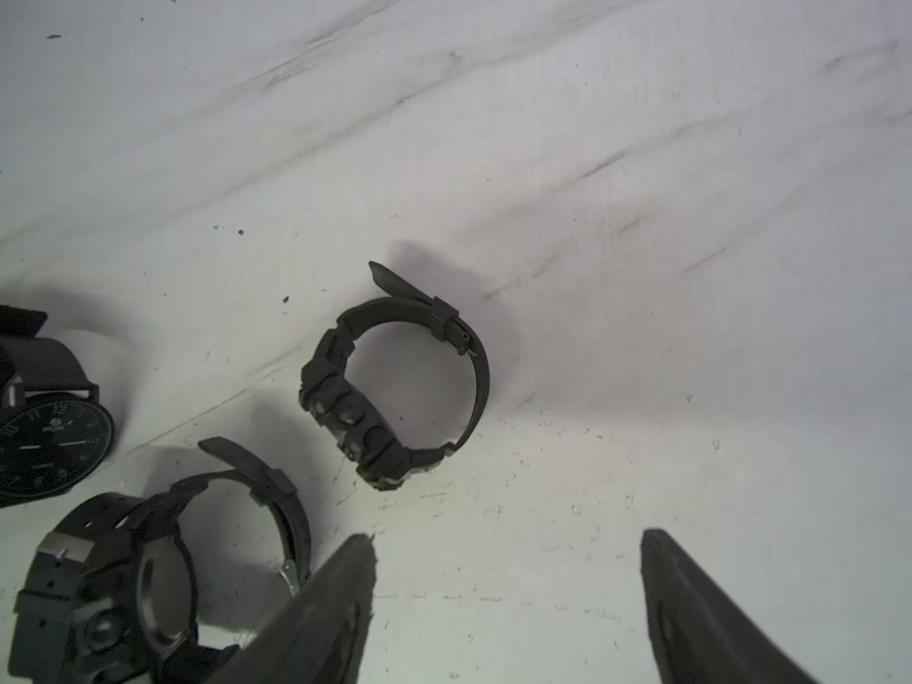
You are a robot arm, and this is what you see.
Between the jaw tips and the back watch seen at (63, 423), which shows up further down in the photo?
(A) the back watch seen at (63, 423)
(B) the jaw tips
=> (B)
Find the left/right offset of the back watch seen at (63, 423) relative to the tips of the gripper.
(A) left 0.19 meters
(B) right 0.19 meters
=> (A)
